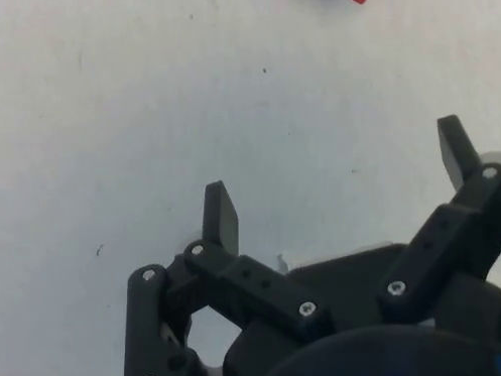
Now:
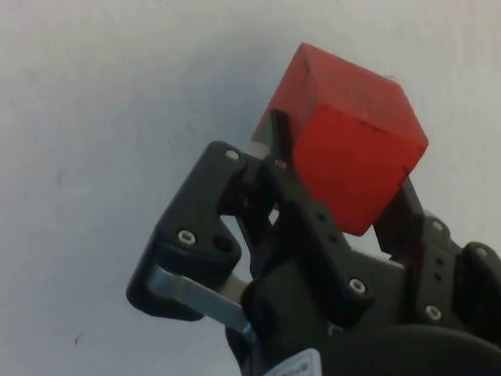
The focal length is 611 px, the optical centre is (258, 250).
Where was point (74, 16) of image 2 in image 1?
out of view
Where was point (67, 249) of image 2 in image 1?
[87, 143]
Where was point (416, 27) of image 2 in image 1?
out of view
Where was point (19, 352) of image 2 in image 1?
[41, 262]
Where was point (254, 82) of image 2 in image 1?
out of view
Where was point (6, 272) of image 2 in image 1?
[28, 168]
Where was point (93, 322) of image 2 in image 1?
[114, 231]
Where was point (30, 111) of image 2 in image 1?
out of view
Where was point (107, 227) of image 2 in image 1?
[127, 119]
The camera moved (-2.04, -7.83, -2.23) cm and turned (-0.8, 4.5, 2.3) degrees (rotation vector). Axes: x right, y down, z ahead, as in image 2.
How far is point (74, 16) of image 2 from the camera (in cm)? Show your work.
Same point in image 1: out of view, so can't triangulate
Depth by eye ~ 34.6 cm
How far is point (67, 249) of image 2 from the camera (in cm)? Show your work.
Same point in image 1: (87, 143)
Lens distortion: small
Without the rotation = (87, 143) rotated by (0.8, -4.5, -2.3) degrees = (29, 139)
Disparity in y = 139 - 249 = -110 px
Pixels from centre = 139 - 250 = -111 px
Depth = (focal length * move down - pixels from centre * move ahead) / disparity = (611 * (-7.83) - (-111) * (-2.23)) / (-110) = (-4784.13 - 247.53) / (-110) = -5031.66 / (-110) = 45.7 cm
